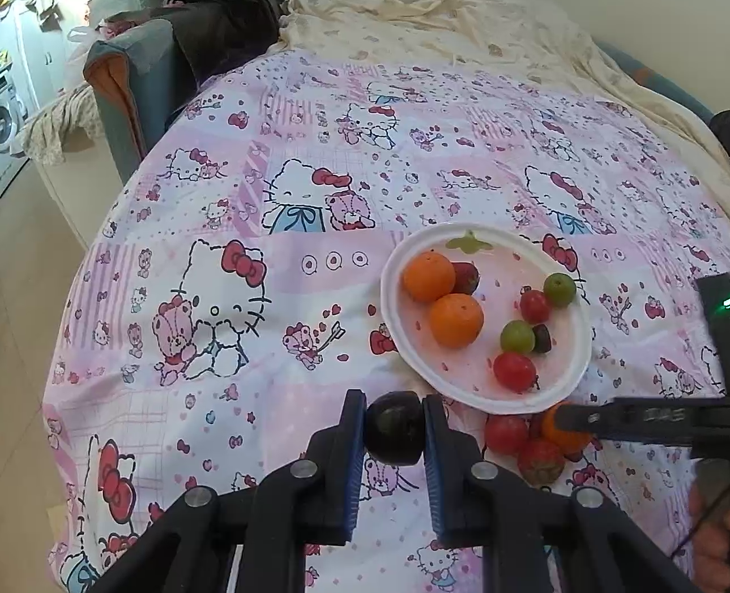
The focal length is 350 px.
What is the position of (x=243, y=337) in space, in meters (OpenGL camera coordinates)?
(-0.096, -0.031, -0.262)

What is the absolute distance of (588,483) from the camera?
0.20m

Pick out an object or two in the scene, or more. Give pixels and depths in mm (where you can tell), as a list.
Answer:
- tomato [506,434]: 216 mm
- dark plum [394,429]: 102 mm
- white plate [486,322]
- pink cartoon-print sheet [209,246]: 282 mm

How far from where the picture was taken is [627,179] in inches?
18.38

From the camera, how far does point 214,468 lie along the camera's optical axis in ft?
0.61

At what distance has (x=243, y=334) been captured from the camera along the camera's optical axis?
10.43 inches

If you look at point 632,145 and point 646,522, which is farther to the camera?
point 632,145

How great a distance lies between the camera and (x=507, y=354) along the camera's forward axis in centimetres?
25.8

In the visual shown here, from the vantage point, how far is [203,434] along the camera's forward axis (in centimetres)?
19.2

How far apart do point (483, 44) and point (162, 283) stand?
124.9cm

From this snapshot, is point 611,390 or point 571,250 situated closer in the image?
point 611,390

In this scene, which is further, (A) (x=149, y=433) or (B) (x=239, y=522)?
(A) (x=149, y=433)

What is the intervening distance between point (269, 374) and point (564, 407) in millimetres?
204

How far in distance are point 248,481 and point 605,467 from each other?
267 millimetres

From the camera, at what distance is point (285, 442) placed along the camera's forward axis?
0.21 meters

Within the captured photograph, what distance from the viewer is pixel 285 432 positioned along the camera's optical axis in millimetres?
211

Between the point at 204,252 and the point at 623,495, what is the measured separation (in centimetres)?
40.0

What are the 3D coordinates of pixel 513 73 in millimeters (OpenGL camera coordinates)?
(417, 666, -805)
